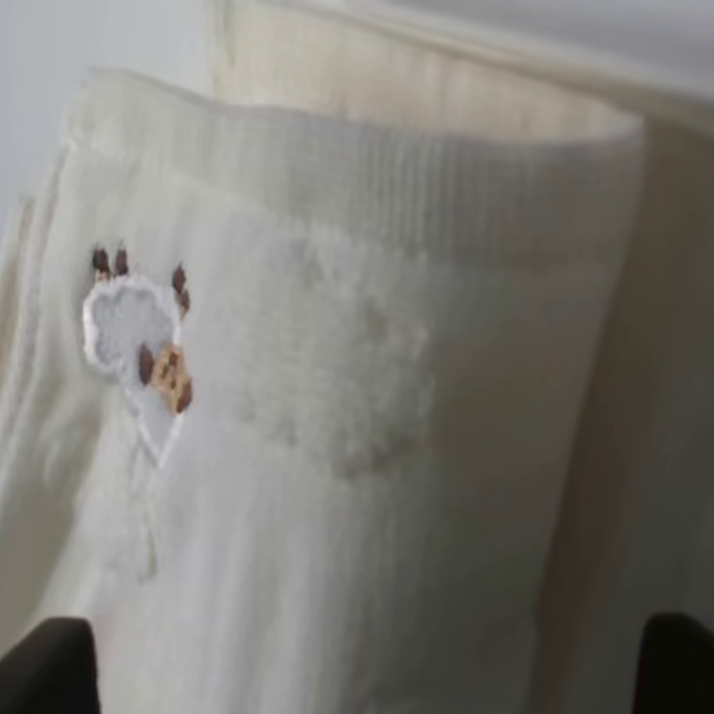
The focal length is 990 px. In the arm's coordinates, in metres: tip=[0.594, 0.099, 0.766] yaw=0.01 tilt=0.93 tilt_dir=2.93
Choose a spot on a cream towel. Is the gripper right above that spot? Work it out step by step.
Cream towel: pixel (348, 491)
Spot straight below the gripper: (354, 641)
Offset right in the picture ~ -0.001 m
Offset up in the picture ~ 0.019 m
Picture right, in the arm's axes = (cos(yaw), sin(yaw)) = (cos(0.01), sin(0.01)) = (1.000, 0.010)
Picture up, in the arm's axes = (-sin(yaw), cos(yaw)) = (-0.010, 1.000)
Move = offset right * picture right + offset up * picture up = -0.001 * (1.000, 0.010) + 0.019 * (-0.010, 1.000) = (-0.001, 0.019) m
Goal = tip + move = (0.594, 0.099) + (-0.001, 0.019) = (0.593, 0.118) m
Length of the move = sqrt((-0.001)**2 + 0.019**2) = 0.019 m
Lined up (within 0.02 m)? 0.019 < 0.02, so yes
